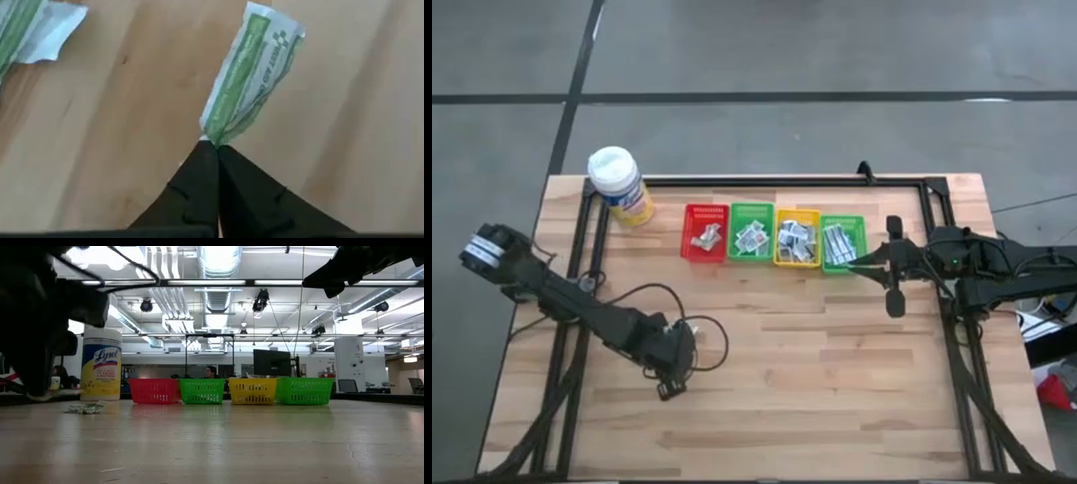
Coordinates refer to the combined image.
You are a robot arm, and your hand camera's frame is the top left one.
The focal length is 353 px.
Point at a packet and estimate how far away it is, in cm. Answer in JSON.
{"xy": [214, 132], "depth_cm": 10.6}
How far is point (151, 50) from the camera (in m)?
0.122
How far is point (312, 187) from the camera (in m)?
0.141
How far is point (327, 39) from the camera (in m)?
0.132
